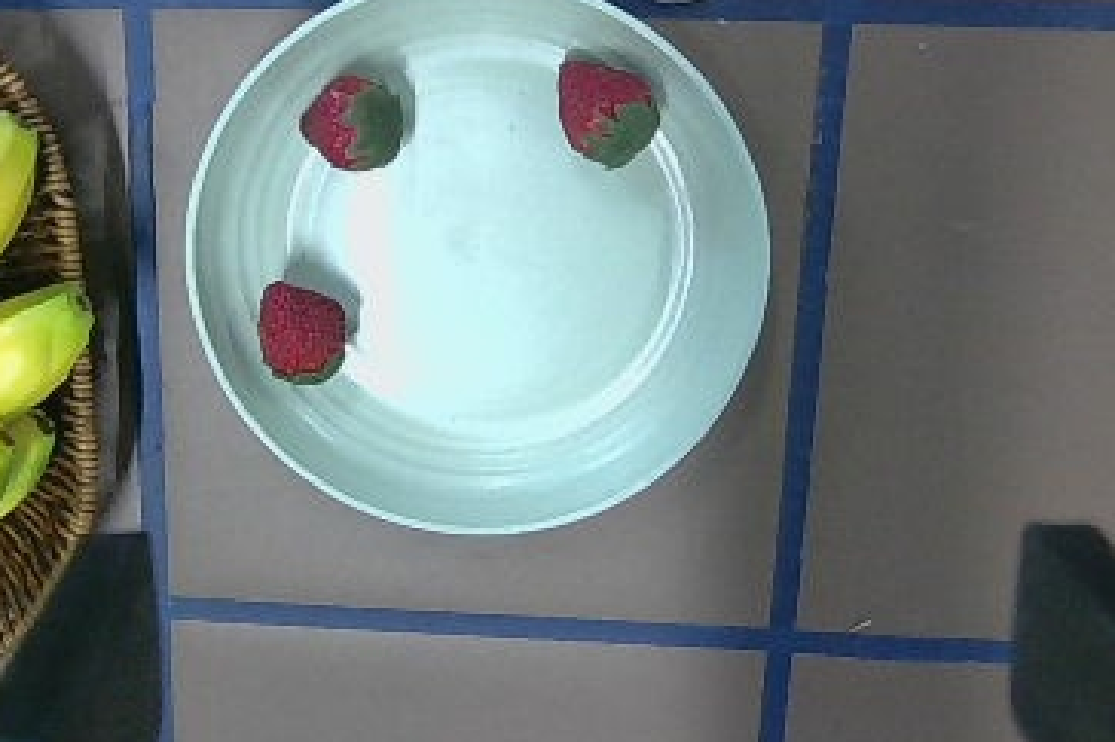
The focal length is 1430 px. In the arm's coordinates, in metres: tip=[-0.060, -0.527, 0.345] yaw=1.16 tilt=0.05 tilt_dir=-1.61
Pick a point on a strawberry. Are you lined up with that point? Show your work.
Strawberry: pixel (609, 111)
Spot straight below the gripper: (580, 122)
Gap right in the picture ≈ 0.009 m
Gap up in the picture ≈ 0.004 m
Picture right, in the arm's axes = (cos(yaw), sin(yaw)) = (cos(1.16), sin(1.16)) = (0.399, 0.917)
Picture up, in the arm's axes = (-sin(yaw), cos(yaw)) = (-0.917, 0.399)
Move = gap right * picture right + gap up * picture up = 0.009 * (0.399, 0.917) + 0.004 * (-0.917, 0.399) = (0.000, 0.010) m
Target = tip + move = (-0.060, -0.527) + (0.000, 0.010) = (-0.060, -0.517) m
Distance to move = sqrt(0.000^2 + 0.010^2) = 0.010 m
Lined up (within 0.02 m)? 0.010 < 0.02, so yes
